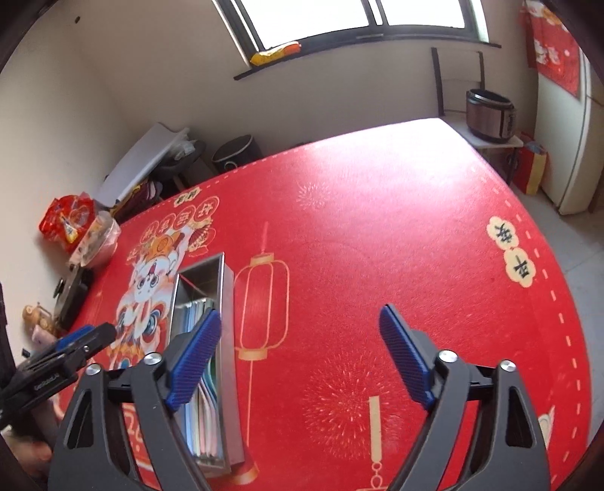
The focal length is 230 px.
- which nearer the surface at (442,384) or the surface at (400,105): The surface at (442,384)
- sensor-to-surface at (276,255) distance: 33.9 centimeters
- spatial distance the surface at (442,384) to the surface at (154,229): 67.3 centimeters
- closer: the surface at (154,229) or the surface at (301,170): The surface at (301,170)
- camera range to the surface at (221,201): 49.7 centimeters
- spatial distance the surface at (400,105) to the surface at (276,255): 118.1 centimeters
